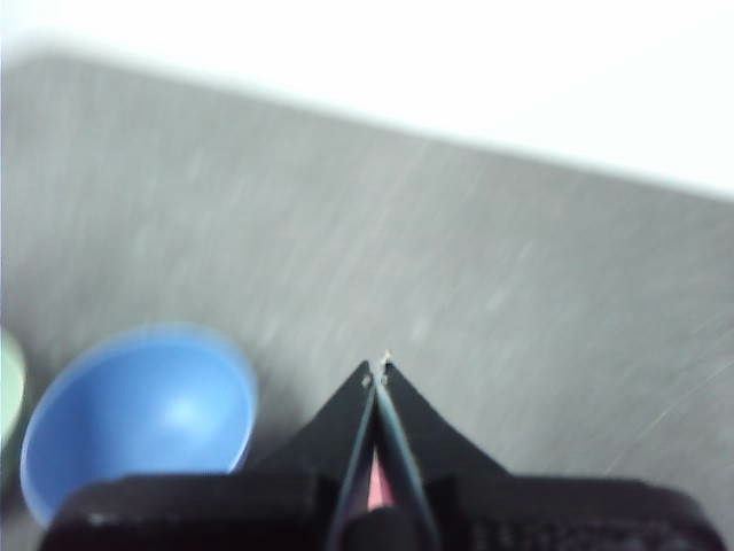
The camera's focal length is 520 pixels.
(1) I'd like to know which is nearer the camera: point 662,257 or point 709,493.
Solution: point 709,493
(2) I'd like to know which is nearer the camera: point 60,342 or point 53,183.
Solution: point 60,342
(3) I'd like to know which is nearer the camera: point 637,310 or point 309,186.
Solution: point 637,310
(4) What's the range from the camera to point 202,249, in millimetres?
Solution: 545
(5) Please determine how far apart point 662,257 and point 309,186 are. (in millimetres)
Solution: 405
(6) What's the as-the-crow-flies distance from point 202,249 to point 53,183, in millimetres?
Solution: 218
